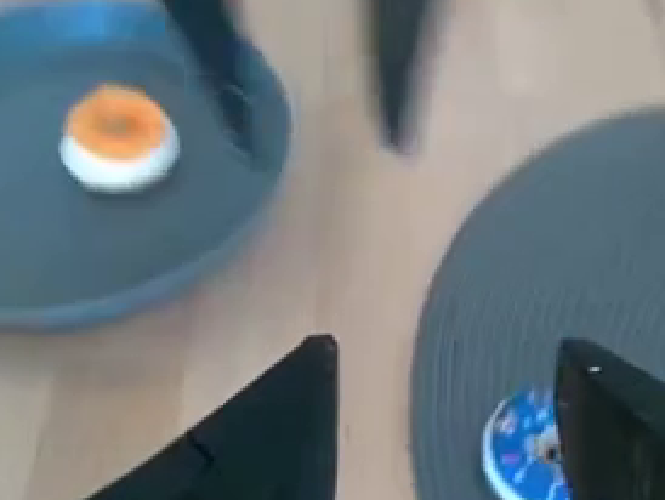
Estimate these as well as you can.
1. Would you mind estimating how wide the orange mini donut at (x=122, y=139) is?
Maybe 4.8cm.
